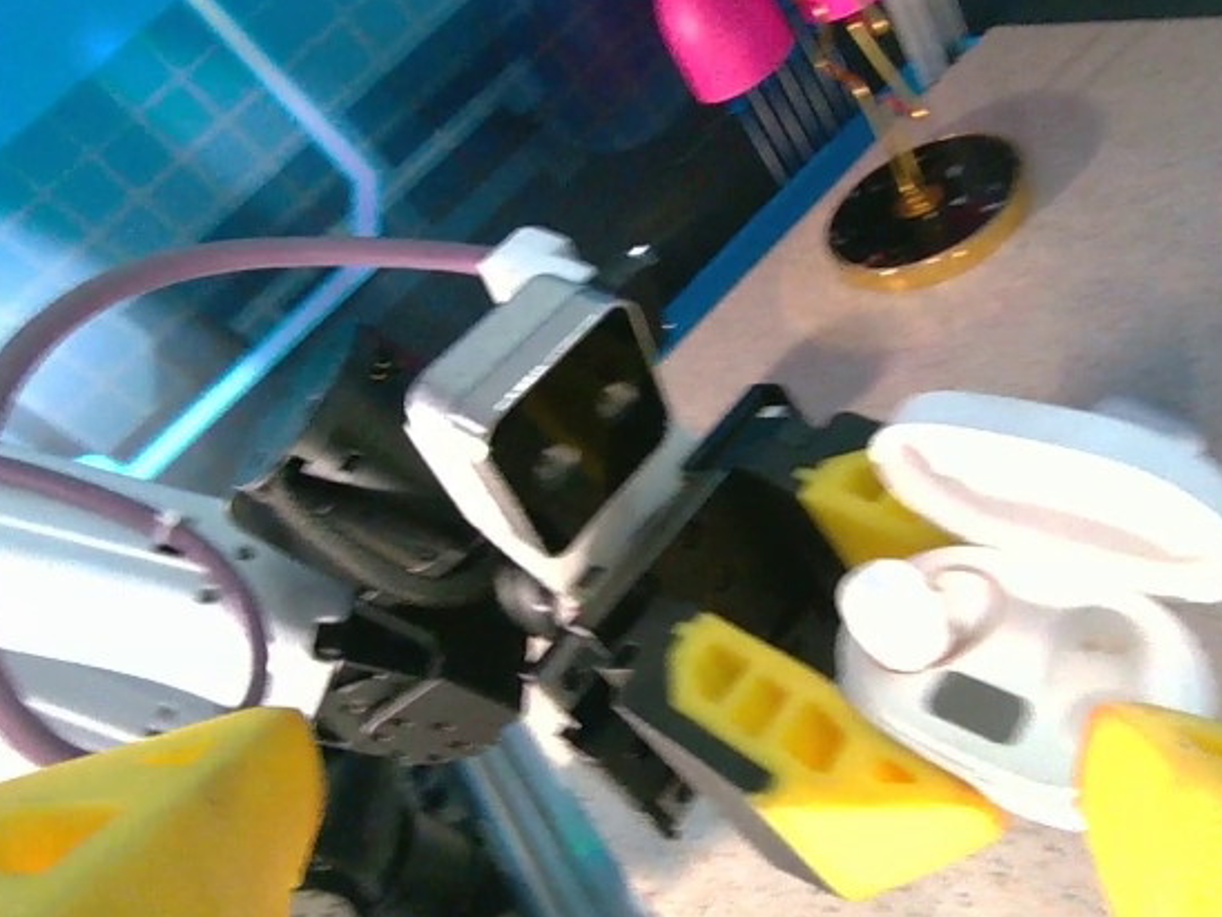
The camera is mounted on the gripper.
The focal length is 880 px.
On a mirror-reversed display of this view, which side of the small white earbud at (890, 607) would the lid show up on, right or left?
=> left
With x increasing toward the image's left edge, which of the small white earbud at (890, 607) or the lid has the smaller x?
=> the lid
